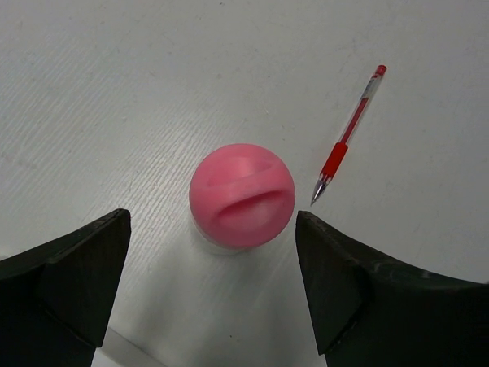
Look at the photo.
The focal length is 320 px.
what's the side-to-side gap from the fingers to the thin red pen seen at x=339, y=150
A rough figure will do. It's 10cm right.
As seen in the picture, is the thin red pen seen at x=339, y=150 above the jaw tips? Yes.
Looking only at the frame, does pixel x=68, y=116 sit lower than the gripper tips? No.
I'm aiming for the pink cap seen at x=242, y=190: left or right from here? Right, I think.
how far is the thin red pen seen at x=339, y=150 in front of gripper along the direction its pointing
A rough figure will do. 10cm from the fingertips.
